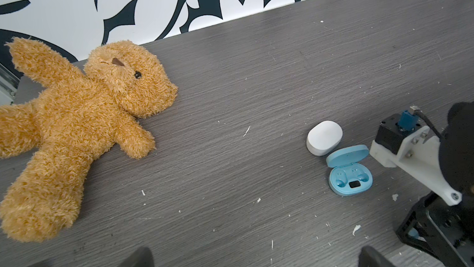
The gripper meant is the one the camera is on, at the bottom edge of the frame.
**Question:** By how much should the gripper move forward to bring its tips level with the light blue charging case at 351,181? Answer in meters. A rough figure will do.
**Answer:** That'd be 0.18m.

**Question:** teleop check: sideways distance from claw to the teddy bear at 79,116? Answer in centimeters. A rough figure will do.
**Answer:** 25cm to the left, more or less.

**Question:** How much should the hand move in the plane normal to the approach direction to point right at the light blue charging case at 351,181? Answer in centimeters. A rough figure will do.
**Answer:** Move the gripper 14cm to the right and 10cm down.

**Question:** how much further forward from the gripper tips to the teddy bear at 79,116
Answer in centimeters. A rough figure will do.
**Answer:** 24cm forward.

